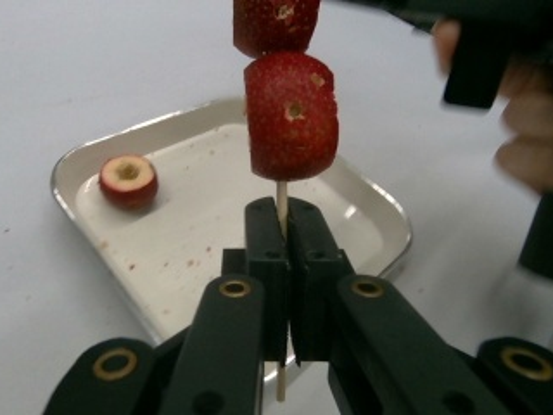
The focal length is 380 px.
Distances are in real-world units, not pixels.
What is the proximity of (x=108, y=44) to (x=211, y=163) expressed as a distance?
0.163 m

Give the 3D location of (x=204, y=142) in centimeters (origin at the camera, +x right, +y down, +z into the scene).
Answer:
(-4.7, -4.2, 24.0)

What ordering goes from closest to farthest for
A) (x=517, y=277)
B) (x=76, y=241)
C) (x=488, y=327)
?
(x=76, y=241) < (x=488, y=327) < (x=517, y=277)

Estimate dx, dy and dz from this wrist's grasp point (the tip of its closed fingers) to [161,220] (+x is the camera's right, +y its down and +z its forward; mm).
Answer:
(-59, -1, 77)

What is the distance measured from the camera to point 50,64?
10.28 inches

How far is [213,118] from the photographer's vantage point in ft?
0.813

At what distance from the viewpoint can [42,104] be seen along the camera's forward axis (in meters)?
0.231

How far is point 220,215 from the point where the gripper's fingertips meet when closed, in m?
0.094

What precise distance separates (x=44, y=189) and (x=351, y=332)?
0.188m

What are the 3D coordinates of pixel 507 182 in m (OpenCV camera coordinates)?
(0.172, -0.019, 0.297)

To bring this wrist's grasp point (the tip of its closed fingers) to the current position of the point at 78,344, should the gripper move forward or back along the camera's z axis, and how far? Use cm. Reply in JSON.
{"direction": "forward", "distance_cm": 3.0}

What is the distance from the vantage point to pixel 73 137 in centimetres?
21.8

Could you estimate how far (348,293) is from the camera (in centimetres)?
6.9

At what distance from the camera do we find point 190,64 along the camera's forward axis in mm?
305

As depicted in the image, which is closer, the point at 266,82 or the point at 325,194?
the point at 266,82

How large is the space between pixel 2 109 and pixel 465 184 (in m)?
0.318

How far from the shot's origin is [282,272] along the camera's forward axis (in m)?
0.077

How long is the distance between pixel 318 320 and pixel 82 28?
1.107 feet

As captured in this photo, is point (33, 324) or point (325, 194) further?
point (325, 194)

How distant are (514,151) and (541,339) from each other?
0.343 ft

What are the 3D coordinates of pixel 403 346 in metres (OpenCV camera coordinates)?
(0.018, 0.020, 0.056)

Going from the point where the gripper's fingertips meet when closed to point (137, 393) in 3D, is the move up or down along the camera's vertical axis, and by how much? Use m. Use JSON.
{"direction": "down", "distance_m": 0.018}

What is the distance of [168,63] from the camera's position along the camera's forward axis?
0.300 meters

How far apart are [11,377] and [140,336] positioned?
0.048 m

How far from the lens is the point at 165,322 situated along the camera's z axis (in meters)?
0.156

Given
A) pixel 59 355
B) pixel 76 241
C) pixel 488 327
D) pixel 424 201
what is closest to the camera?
pixel 59 355

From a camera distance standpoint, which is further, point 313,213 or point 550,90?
point 550,90
